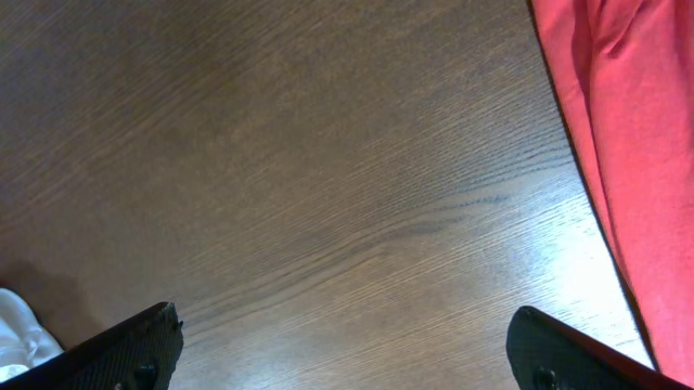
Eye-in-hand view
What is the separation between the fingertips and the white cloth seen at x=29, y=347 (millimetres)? approximately 419 mm
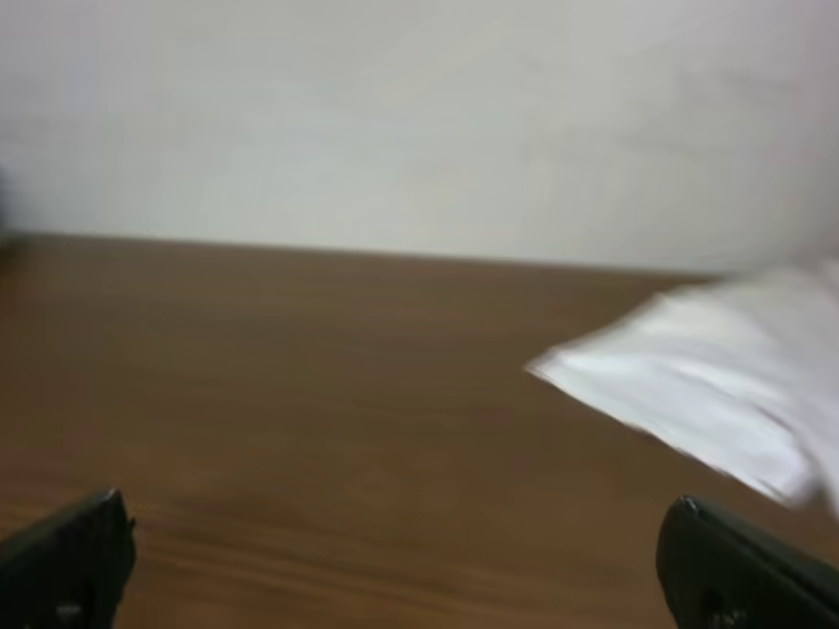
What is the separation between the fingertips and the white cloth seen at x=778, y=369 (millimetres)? approximately 416 mm
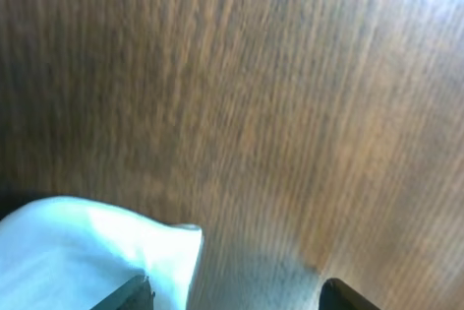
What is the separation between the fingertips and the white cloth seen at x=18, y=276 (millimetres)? approximately 64 mm
